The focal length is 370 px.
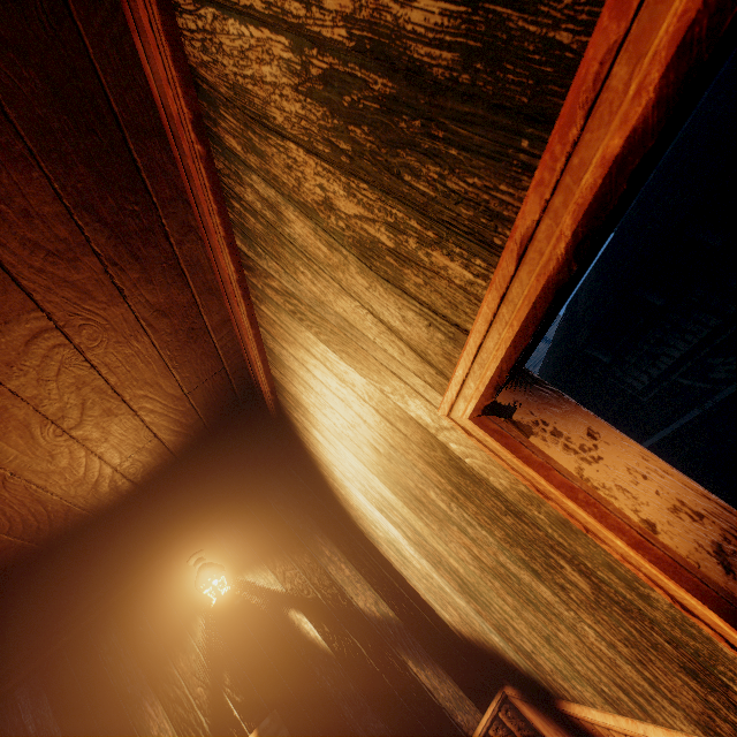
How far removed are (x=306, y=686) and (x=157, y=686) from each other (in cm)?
125

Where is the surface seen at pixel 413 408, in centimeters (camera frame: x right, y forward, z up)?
(20, 160, -17)

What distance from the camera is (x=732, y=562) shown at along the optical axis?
97cm

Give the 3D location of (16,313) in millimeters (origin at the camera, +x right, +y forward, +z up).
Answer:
(-1550, 1623, 241)

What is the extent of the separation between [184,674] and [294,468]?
6.47 feet

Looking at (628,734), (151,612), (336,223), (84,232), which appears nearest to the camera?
(336,223)

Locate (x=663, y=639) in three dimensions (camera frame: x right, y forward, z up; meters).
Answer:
(1.01, 1.26, -0.93)

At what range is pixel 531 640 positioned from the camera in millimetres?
2152

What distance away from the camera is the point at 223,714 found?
119 inches

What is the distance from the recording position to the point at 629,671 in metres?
1.55

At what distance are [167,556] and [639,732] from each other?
3.72 meters

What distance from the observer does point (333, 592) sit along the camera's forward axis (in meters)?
3.57

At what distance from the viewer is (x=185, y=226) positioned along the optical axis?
76.2 inches

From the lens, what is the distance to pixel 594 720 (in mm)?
2027

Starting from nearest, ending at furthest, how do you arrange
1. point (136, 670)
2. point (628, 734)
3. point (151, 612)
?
1. point (628, 734)
2. point (136, 670)
3. point (151, 612)

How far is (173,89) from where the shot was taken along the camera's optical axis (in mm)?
1384

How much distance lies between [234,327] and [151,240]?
2.82ft

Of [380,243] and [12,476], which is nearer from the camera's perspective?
[380,243]

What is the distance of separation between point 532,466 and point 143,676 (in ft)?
12.8

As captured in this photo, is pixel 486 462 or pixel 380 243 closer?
pixel 380 243

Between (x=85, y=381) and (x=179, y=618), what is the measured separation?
2.59 metres

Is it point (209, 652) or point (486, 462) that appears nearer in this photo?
point (486, 462)

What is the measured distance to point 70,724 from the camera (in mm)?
2934
